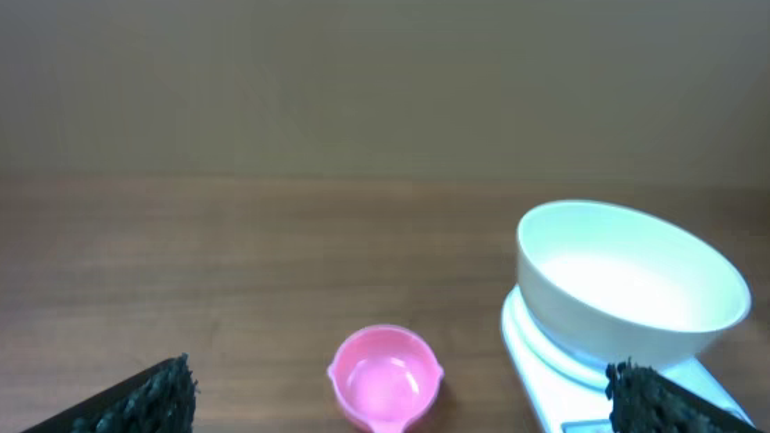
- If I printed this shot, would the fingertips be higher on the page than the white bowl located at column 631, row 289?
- nope
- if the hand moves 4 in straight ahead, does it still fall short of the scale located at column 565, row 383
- yep
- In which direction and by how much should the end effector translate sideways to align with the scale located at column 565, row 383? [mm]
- 114 mm right
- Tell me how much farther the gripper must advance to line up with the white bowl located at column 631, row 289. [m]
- 0.274 m
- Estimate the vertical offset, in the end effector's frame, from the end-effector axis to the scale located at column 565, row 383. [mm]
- 180 mm down
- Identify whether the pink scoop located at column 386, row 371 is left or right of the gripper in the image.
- left
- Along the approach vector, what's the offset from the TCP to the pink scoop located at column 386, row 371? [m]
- 0.189 m
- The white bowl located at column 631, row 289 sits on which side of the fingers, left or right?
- right
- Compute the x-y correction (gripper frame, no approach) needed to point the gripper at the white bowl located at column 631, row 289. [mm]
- 200 mm right, 160 mm down
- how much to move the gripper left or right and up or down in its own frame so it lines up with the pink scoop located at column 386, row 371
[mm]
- 20 mm left, 178 mm down
